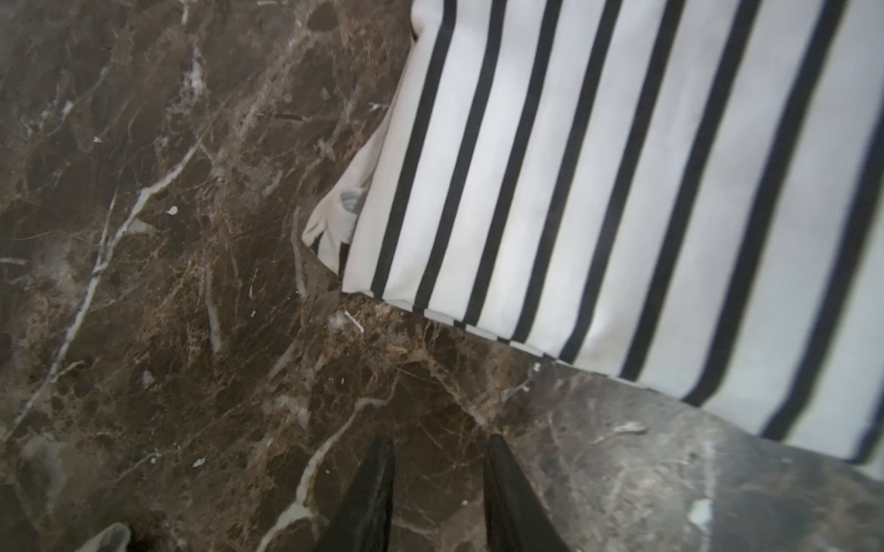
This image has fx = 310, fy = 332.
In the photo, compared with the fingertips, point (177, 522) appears lower.
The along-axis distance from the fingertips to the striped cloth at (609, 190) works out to 4.5 cm.
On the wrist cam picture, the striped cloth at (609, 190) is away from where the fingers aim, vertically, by 6.4 cm up.
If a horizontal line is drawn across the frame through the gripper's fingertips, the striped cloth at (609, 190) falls above it.
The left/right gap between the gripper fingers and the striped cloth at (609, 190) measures 5.9 cm to the right.
